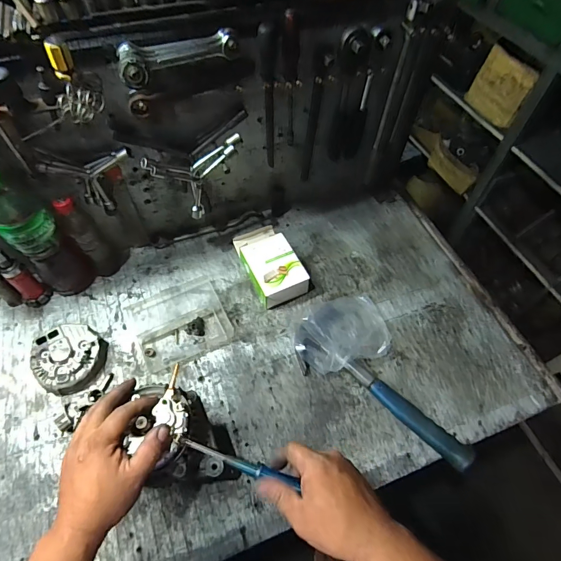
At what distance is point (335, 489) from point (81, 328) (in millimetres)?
506

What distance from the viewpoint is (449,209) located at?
168.9cm

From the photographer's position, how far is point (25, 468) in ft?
1.866

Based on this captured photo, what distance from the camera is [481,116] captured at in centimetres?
139.2

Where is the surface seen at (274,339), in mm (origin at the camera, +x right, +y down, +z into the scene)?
(-10, 108, 687)

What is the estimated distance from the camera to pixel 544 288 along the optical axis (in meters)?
1.388

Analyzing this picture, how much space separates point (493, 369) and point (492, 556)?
120.6 cm

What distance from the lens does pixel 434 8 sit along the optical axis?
57.3 centimetres

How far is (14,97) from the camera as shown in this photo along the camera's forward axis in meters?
0.465

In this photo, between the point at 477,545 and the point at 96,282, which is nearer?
the point at 96,282

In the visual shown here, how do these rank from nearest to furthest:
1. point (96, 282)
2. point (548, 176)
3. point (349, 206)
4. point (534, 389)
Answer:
point (534, 389), point (96, 282), point (349, 206), point (548, 176)

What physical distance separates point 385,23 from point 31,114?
0.528 meters

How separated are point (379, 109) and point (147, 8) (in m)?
0.422

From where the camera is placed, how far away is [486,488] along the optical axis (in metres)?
1.447

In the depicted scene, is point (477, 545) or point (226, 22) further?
point (477, 545)

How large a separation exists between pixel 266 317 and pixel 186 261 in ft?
0.685

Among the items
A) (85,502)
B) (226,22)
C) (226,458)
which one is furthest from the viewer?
(226,22)

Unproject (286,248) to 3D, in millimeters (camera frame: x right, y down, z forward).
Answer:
(12, -62, 736)

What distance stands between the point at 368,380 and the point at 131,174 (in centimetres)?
53.5

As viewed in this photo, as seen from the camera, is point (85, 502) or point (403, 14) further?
point (403, 14)

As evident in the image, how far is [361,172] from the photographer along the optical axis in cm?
81.8

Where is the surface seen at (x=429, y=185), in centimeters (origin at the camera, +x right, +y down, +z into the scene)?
(68.7, -43.8, 173.6)

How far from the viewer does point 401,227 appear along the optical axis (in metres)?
0.836
